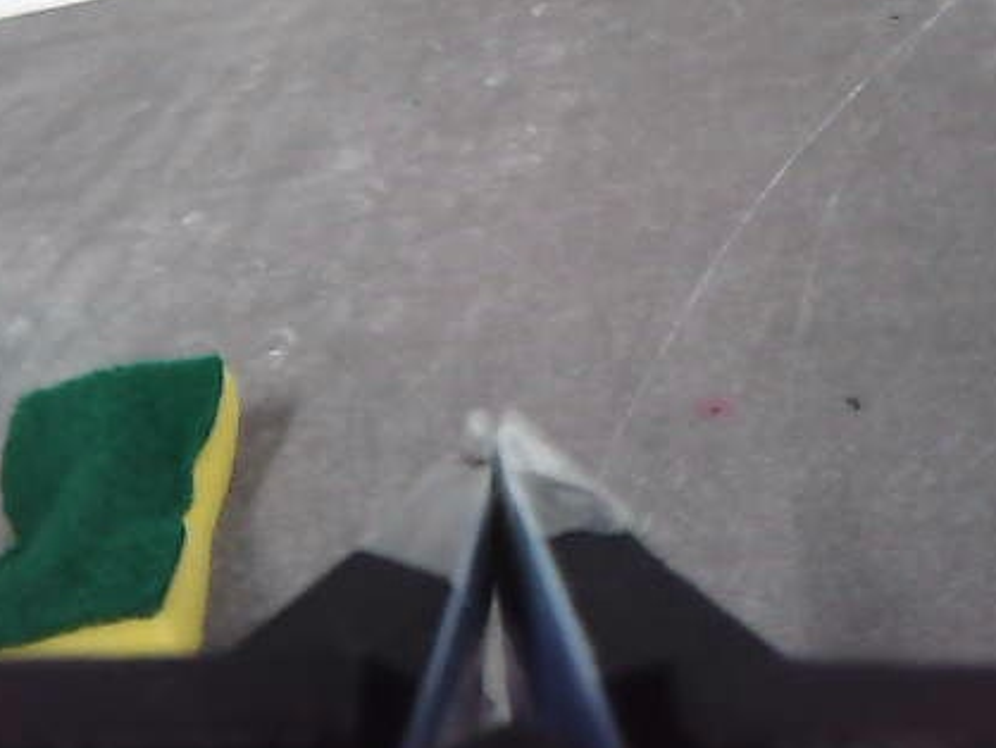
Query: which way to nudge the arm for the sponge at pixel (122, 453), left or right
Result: Left
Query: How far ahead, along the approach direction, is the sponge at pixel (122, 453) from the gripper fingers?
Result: 14.0 cm
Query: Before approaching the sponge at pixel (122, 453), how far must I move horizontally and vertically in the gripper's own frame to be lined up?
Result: 10.3 cm left, then 8.9 cm down
